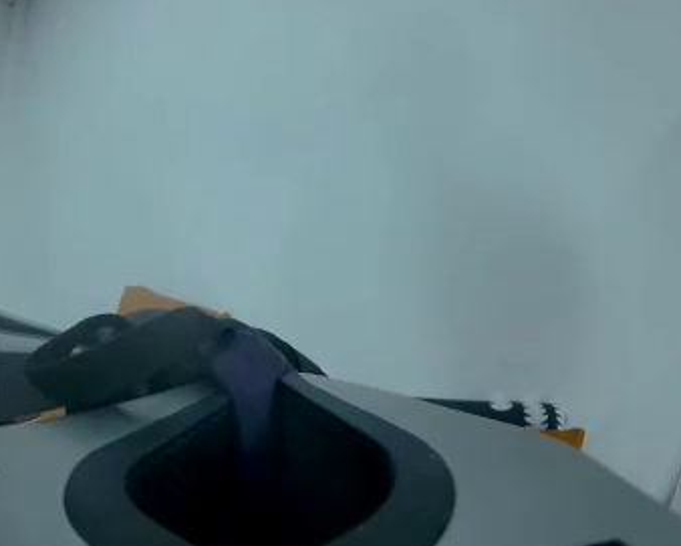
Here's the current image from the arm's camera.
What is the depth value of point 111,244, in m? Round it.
Around 0.86 m.
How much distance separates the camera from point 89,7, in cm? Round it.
Somewhere near 73 cm.
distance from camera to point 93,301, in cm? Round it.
I'd say 92 cm.
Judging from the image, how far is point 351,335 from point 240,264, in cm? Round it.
Straight line: 32 cm.
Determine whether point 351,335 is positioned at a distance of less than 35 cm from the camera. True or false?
false
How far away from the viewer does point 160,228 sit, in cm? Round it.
Approximately 79 cm.
